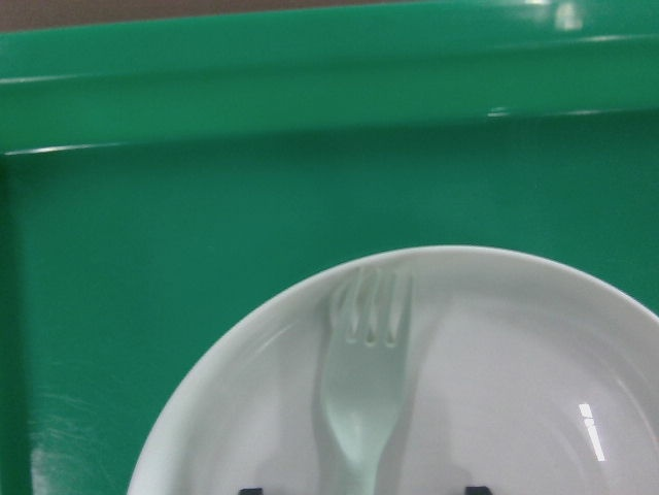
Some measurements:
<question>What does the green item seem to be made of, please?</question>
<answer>It seems to be made of smooth, shiny plastic.</answer>
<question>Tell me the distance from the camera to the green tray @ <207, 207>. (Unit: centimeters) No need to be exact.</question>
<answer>Close to 16 cm.</answer>
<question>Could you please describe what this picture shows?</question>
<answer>A pale fork rests on a round white plate, which sits in a green tray with a raised rim.</answer>
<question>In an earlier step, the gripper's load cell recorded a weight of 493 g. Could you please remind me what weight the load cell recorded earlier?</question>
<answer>The load cell recorded a weight of 493 g.</answer>
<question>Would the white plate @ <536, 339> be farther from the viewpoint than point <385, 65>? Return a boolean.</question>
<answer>True</answer>
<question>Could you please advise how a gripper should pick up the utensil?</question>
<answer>Please grip it gently by the handle and lift it slowly, so it doesn't bend or scrape the surface beneath.</answer>
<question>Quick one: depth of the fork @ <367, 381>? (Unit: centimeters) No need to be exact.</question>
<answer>It's roughly 15 cm from the lens.</answer>
